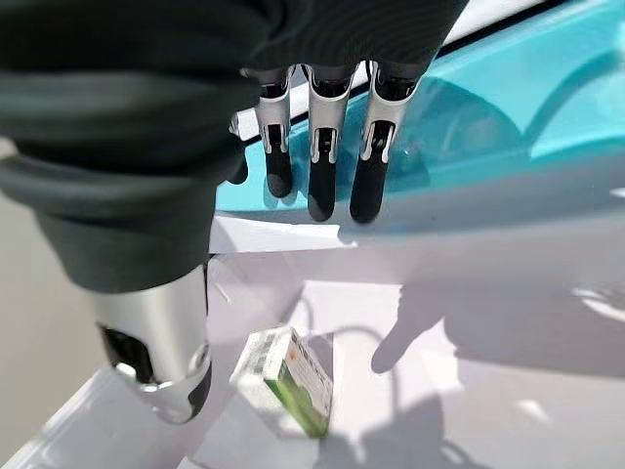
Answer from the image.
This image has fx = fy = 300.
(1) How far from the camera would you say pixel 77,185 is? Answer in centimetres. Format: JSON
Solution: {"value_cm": 4.5}
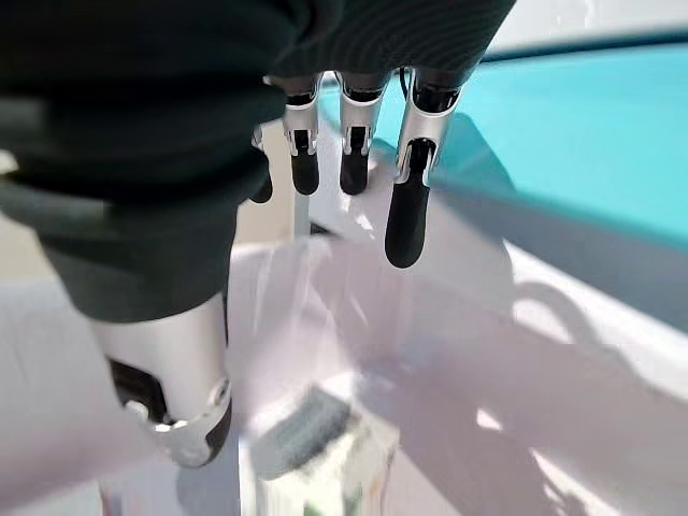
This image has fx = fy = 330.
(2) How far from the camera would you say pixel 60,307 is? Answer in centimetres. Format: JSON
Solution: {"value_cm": 13.0}
